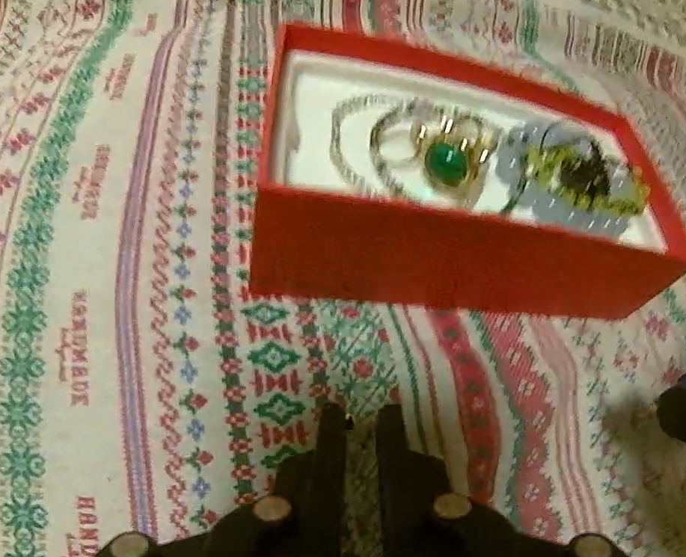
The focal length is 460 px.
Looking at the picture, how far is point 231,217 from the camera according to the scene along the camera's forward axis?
179 millimetres

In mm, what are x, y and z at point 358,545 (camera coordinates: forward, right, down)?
(129, 4, 84)

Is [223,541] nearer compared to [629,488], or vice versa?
[223,541]

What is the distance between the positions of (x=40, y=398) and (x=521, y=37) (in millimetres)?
396

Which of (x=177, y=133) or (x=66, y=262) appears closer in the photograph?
(x=66, y=262)

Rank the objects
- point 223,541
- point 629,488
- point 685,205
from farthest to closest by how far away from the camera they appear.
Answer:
1. point 685,205
2. point 629,488
3. point 223,541

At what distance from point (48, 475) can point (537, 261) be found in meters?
0.182

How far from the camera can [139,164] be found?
0.178 metres

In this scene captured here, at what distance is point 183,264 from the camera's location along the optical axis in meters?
0.162

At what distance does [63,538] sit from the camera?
0.360ft

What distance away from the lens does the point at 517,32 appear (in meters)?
0.319

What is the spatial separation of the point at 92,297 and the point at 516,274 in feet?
0.501

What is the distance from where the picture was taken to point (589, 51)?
34.0 cm

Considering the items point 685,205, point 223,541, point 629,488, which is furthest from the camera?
point 685,205

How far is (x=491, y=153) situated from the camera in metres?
0.173

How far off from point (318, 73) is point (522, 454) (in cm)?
17.1

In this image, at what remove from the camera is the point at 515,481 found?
0.150 meters

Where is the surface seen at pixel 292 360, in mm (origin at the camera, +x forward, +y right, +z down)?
(154, -17, 28)

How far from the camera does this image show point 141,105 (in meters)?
0.194

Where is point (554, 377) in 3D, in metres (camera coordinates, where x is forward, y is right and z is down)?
(0.175, 0.088, 0.041)

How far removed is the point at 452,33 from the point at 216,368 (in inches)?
11.65

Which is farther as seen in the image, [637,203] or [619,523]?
[637,203]

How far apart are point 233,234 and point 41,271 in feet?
0.255
